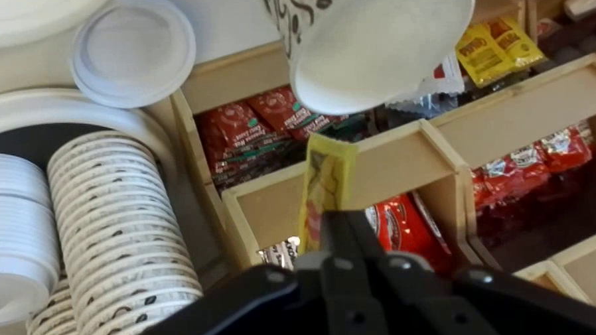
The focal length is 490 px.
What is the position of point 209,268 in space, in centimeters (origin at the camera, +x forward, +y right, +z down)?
(52.2, -9.7, 11.1)

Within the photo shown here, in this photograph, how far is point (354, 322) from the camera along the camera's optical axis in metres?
0.096

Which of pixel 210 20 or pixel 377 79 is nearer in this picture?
pixel 377 79

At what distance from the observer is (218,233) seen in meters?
0.428

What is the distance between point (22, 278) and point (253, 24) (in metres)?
0.260

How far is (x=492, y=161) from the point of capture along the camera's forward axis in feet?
1.213

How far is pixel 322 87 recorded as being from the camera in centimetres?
24.1

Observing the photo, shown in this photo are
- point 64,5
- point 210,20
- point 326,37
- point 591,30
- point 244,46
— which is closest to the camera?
point 326,37

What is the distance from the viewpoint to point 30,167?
371mm

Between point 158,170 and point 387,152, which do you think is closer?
point 387,152

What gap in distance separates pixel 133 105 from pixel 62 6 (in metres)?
0.098

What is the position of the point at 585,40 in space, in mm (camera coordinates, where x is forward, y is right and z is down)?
(598, 326, -145)

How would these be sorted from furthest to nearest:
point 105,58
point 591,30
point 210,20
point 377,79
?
point 591,30 → point 210,20 → point 105,58 → point 377,79

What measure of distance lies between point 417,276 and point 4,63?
0.327 m

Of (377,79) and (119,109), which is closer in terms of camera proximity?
(377,79)

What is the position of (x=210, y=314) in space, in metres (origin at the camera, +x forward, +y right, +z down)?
(0.102, -0.019, 0.032)

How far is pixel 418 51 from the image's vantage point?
244 millimetres

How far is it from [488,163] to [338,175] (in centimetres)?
23.4

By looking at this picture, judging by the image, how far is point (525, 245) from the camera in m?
0.456

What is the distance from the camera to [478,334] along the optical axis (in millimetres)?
95

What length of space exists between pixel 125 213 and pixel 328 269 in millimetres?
251

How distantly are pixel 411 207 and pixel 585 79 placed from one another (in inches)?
7.28

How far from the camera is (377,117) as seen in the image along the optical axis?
43.9 cm
